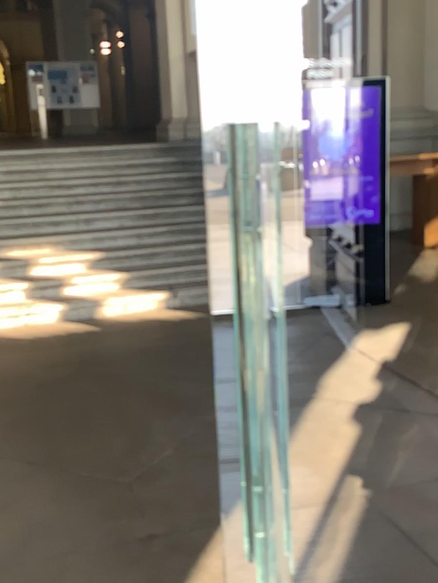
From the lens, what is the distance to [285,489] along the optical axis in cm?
318

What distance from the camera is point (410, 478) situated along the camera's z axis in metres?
3.26

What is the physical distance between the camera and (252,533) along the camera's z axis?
284 cm

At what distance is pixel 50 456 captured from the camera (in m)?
3.65

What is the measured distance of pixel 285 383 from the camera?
4.53m

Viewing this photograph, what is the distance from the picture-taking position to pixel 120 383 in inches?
181

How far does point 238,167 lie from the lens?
1810 millimetres

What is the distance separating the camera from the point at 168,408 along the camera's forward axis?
4.18 metres

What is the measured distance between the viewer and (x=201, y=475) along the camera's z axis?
3.40 metres
